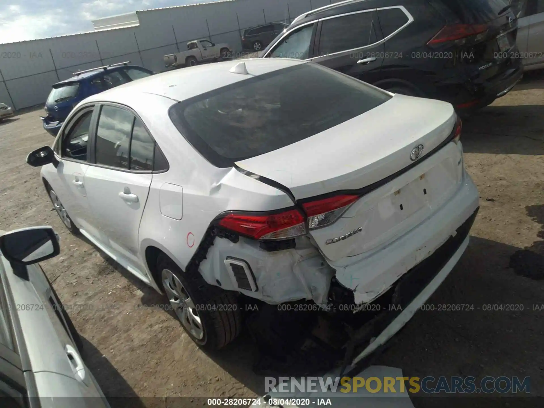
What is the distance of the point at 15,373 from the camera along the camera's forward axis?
4.63 feet

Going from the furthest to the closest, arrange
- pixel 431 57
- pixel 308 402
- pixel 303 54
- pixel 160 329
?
pixel 303 54 → pixel 431 57 → pixel 160 329 → pixel 308 402

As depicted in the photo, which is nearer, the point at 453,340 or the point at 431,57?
the point at 453,340

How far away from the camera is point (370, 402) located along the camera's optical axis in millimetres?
2234

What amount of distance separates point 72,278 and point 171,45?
1241 inches

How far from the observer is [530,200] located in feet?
12.6

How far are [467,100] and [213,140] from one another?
3647mm

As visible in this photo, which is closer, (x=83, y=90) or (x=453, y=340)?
(x=453, y=340)

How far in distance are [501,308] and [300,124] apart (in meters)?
1.81

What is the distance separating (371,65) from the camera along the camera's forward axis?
5324 millimetres

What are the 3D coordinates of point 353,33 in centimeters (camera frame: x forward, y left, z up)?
(557, -109, 228)

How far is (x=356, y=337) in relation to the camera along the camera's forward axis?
7.12ft

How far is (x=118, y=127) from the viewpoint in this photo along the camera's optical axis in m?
3.12

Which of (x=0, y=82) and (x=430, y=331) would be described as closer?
(x=430, y=331)

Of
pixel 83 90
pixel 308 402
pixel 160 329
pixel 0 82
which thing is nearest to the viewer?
pixel 308 402

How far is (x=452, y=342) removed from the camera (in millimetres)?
2605

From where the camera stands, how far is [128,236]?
3088 millimetres

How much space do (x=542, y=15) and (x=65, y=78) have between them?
28539 mm

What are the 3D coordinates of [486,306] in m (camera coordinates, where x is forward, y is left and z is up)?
(2.81, -1.46, -0.69)

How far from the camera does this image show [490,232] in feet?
11.6

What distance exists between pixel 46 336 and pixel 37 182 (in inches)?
291

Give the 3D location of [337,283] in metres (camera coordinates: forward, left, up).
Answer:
(2.00, -0.31, -0.38)

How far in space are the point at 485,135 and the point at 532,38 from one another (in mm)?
2875
